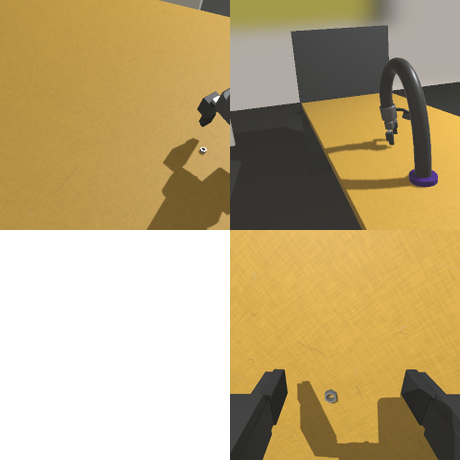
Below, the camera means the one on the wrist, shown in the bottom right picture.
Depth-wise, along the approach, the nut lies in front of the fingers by 1.7 cm.
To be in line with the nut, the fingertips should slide 1.0 cm to the left.
